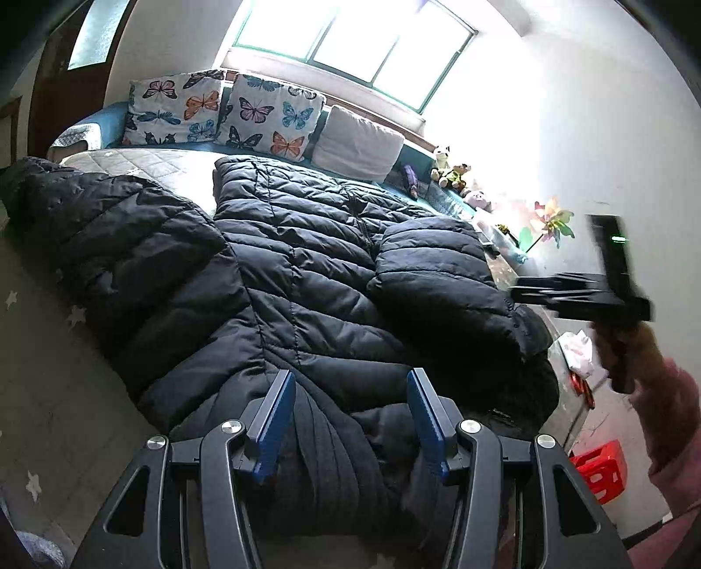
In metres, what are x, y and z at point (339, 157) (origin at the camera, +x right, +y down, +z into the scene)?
(-0.071, -1.070, 1.798)

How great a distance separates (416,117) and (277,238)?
3171mm

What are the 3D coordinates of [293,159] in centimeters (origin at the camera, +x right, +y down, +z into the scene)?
(-39.5, -100.8, 168.3)

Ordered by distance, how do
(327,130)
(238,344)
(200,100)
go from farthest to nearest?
(327,130), (200,100), (238,344)

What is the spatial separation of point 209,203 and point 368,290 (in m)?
0.28

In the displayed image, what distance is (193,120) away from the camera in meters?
1.18

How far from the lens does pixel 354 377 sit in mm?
200

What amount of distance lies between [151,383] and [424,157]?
2.64 metres

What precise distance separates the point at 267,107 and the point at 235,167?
1.44 m

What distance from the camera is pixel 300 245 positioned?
29.3 cm

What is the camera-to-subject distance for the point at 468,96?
202.3cm

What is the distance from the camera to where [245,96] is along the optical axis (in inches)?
48.80

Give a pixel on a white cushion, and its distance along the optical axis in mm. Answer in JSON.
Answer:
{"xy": [357, 142], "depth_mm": 1762}

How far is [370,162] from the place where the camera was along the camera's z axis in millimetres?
1904

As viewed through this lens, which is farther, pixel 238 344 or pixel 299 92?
pixel 299 92

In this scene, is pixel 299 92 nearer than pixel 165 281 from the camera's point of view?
No

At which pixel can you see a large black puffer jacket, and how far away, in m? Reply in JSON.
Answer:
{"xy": [297, 280], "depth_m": 0.239}

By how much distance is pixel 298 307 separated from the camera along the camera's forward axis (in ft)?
0.73

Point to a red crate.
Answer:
[600,468]

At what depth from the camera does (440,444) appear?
0.242ft
